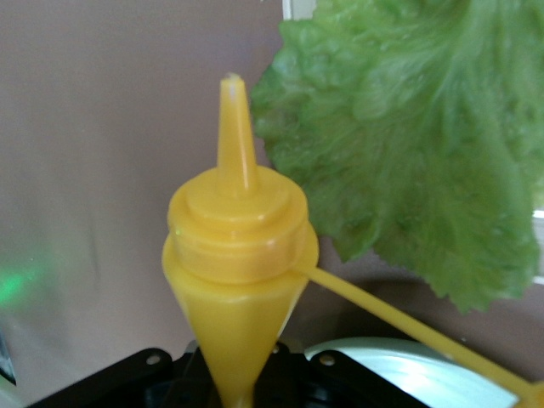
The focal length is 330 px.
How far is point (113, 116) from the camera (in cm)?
21.9
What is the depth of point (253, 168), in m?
0.093
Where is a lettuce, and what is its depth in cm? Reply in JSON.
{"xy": [408, 144], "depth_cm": 10.8}
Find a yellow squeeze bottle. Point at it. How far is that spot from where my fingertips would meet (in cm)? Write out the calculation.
Where the fingertips would meet: at (252, 325), depth ≈ 16.4 cm
Yellow squeeze bottle: at (238, 254), depth ≈ 8.7 cm
Forward = object depth - fingertip depth = 8.7 - 16.4 = -7.7 cm
Right of the fingertips ≈ 0.1 cm
Down from the fingertips ≈ -4.7 cm
Distance = √(forward² + right² + down²) = √((-7.7)² + 0.1² + (-4.7)²) = 9.0 cm
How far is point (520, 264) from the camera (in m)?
0.097
